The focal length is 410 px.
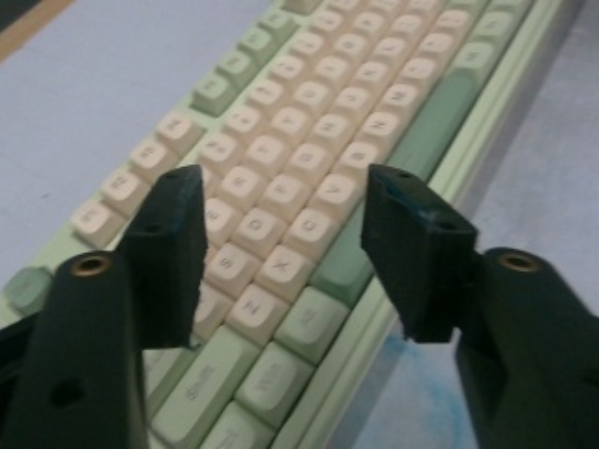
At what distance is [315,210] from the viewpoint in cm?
16.3

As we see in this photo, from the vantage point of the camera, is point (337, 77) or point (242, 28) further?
point (242, 28)

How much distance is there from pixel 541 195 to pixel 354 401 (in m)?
0.117

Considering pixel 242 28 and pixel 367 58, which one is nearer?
pixel 367 58

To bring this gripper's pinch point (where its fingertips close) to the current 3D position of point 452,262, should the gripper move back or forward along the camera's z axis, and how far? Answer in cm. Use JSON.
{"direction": "back", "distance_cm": 2.7}

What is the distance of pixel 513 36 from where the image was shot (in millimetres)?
205

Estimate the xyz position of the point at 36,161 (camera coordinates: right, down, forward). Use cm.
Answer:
(-17.2, -4.1, 25.0)

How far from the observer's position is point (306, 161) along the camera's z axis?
0.566 ft

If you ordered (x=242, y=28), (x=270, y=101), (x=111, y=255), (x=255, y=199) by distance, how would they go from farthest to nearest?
1. (x=242, y=28)
2. (x=270, y=101)
3. (x=255, y=199)
4. (x=111, y=255)

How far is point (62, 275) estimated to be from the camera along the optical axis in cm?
7.0

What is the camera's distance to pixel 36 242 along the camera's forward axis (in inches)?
8.42

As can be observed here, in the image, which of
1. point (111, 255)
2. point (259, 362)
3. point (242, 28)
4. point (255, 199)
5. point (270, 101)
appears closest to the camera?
point (111, 255)

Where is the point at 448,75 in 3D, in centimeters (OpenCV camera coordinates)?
(6.7, -6.8, 19.0)

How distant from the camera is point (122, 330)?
5.9cm

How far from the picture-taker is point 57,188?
234 millimetres

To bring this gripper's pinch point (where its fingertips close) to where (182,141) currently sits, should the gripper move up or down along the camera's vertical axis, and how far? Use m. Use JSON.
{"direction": "up", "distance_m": 0.034}

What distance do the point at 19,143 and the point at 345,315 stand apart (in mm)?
257

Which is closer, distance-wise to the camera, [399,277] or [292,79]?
[399,277]

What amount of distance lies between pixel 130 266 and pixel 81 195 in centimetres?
18.1

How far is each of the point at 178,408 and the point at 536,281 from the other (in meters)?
0.108

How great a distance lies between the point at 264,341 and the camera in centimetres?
13.9

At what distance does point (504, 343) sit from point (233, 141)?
14.0cm

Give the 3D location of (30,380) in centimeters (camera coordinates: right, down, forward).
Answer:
(-3.5, 2.1, 5.0)

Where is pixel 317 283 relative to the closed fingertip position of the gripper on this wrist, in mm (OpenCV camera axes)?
(11, 26, 39)

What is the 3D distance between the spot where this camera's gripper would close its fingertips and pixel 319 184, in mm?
66

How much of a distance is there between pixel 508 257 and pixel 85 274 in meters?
0.080

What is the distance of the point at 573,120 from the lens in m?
0.199
